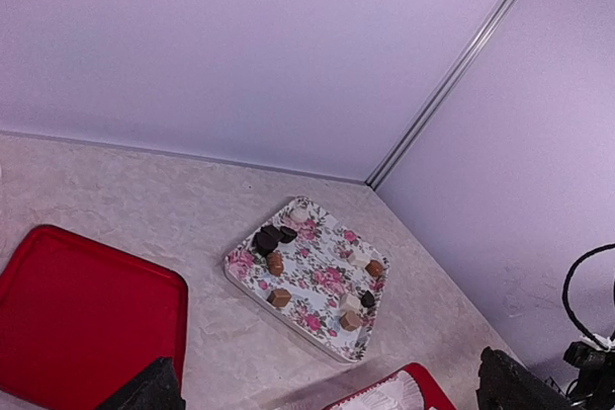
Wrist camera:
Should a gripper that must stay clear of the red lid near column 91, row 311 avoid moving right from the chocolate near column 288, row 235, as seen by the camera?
No.

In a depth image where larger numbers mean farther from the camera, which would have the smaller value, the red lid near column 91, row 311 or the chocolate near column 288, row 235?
The red lid.

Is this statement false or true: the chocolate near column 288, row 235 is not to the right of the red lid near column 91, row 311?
False.

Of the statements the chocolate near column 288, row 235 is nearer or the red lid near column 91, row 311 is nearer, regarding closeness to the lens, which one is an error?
The chocolate is nearer.

